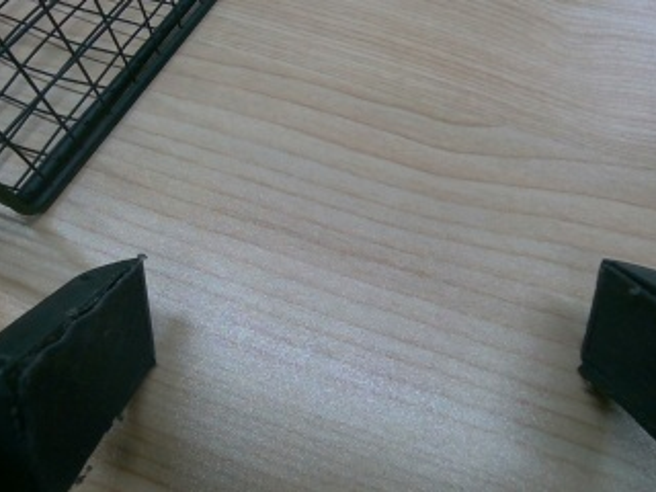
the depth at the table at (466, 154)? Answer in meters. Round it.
That's 0.12 meters.
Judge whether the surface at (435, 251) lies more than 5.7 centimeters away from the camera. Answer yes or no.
yes
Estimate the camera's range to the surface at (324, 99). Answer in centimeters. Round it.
Its depth is about 13 centimeters.
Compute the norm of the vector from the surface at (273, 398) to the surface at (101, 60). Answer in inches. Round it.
About 4 inches, straight-line.
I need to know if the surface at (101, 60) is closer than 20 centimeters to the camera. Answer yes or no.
yes
